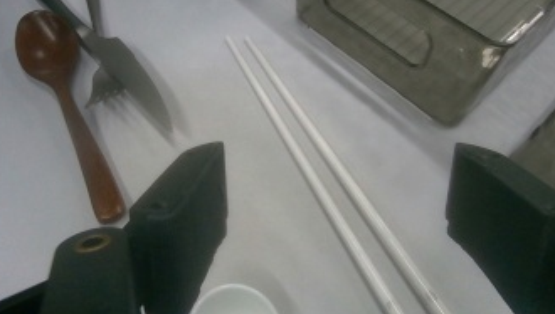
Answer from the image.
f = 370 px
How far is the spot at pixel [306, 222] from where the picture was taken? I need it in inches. 8.2 in.
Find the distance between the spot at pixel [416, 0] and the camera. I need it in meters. 0.179 m.
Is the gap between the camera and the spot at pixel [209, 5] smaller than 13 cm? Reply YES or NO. NO.
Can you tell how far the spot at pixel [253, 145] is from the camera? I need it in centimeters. 23.4 cm.
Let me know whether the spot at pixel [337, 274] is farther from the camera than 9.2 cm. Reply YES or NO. YES.
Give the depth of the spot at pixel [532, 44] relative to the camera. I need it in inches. 8.6 in.
